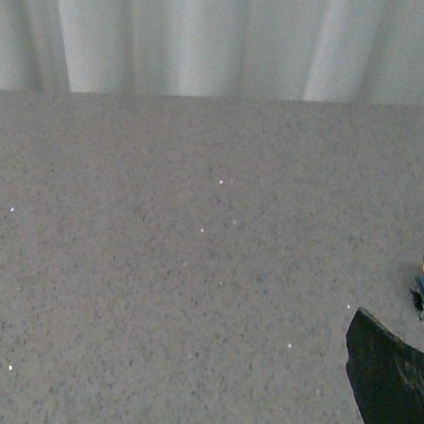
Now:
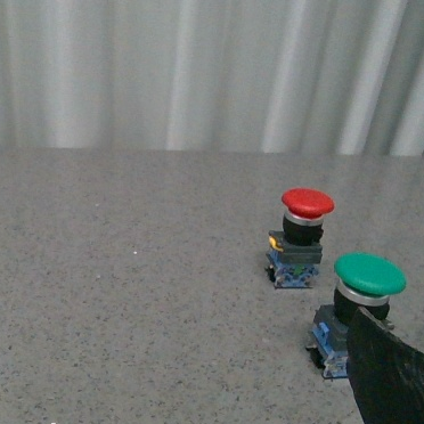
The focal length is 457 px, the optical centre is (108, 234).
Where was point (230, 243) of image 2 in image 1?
[371, 244]
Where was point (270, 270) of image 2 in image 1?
[416, 291]
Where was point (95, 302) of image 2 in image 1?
[213, 313]
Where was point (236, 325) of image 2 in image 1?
hidden
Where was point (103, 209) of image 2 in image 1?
[226, 185]
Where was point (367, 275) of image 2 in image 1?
out of view
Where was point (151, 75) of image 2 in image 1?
[294, 11]
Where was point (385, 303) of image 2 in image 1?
out of view
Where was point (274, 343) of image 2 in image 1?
hidden
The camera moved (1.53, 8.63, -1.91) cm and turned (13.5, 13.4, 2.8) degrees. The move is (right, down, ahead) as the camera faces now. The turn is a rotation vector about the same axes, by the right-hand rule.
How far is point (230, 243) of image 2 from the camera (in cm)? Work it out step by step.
Match in image 1: (371, 244)
Lens distortion: small
With the camera's turn undone = (371, 244) rotated by (-13.5, -13.4, -2.8) degrees = (251, 339)
Parallax in y = 339 - 243 = 96 px
Pixels from centre = 339 - 234 = 105 px
Depth = (focal length * move down - pixels from centre * move ahead) / parallax = (457 * 8.63 - 105 * (-1.91)) / 96 = (3943.91 - (-200.55)) / 96 = 4144.46 / 96 = 43.2 cm
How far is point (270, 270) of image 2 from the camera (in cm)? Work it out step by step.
Match in image 1: (416, 291)
Lens distortion: small
With the camera's turn undone = (416, 291) rotated by (-13.5, -13.4, -2.8) degrees = (295, 380)
Parallax in y = 380 - 270 = 110 px
Pixels from centre = 380 - 234 = 146 px
Depth = (focal length * move down - pixels from centre * move ahead) / parallax = (457 * 8.63 - 146 * (-1.91)) / 110 = (3943.91 - (-278.86)) / 110 = 4222.77 / 110 = 38.4 cm
